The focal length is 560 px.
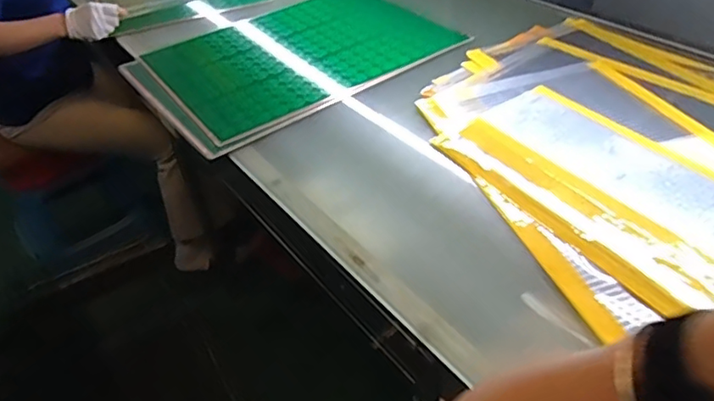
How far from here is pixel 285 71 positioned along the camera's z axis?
100.7 centimetres

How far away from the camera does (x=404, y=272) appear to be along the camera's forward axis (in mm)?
669

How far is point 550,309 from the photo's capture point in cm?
62.2

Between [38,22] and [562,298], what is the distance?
44.22 inches

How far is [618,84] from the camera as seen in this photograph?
938 mm

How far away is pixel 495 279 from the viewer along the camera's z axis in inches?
25.89

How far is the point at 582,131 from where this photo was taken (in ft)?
2.731

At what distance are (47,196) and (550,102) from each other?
126.8cm

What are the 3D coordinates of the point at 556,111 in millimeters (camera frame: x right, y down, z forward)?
(306, -137, 870)

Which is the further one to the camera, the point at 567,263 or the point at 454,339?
the point at 567,263

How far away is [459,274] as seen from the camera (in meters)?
0.671

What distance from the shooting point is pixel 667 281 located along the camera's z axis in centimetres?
62.7

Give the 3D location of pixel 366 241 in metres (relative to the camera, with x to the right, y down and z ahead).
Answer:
(0.012, 0.051, 0.706)

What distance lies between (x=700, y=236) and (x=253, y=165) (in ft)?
1.921

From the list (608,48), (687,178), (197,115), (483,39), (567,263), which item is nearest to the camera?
(567,263)

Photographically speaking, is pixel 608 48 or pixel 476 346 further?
pixel 608 48

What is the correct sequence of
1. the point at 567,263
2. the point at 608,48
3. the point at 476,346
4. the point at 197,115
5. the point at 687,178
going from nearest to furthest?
the point at 476,346, the point at 567,263, the point at 687,178, the point at 197,115, the point at 608,48

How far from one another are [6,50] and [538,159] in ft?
3.546

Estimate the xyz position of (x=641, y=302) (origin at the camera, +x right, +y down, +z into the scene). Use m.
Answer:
(0.303, 0.108, 0.616)

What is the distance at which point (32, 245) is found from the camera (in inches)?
57.63

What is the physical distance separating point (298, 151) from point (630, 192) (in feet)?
1.532

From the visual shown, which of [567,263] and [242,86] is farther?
[242,86]

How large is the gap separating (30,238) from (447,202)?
4.007ft
